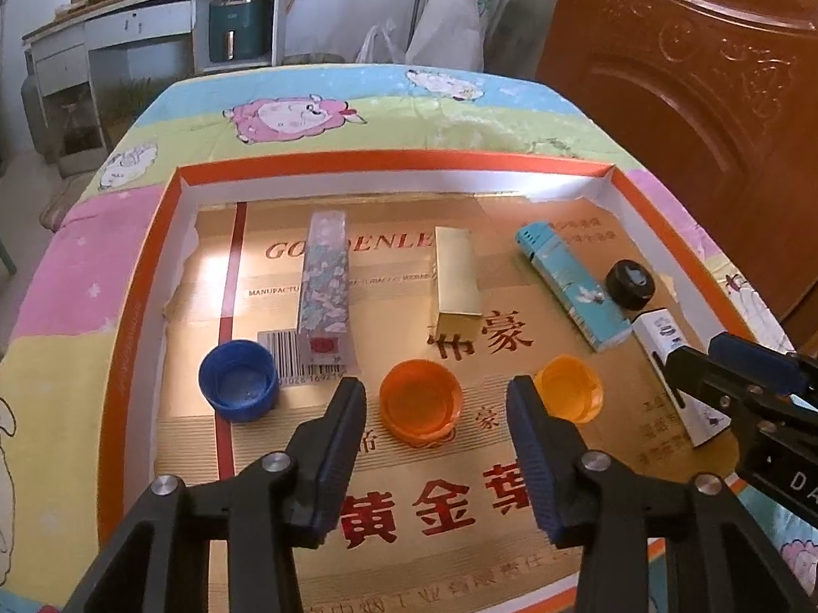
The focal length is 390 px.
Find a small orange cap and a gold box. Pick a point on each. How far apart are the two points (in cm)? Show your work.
Small orange cap: at (419, 393), depth ≈ 13.9 cm
Gold box: at (455, 287), depth ≈ 16.5 cm
Difference across the image ≈ 4.1 cm
Depth difference = 16.5 - 13.9 = 2.6 cm
Distance = sqrt(difference across the image^2 + depth difference^2) = sqrt(4.1^2 + 2.6^2) = 4.9 cm
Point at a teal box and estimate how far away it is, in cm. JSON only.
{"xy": [603, 324], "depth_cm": 17.5}
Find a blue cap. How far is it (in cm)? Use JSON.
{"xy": [239, 381], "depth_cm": 13.0}
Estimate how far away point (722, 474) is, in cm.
14.0
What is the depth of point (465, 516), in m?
0.12
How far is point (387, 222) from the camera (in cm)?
22.0
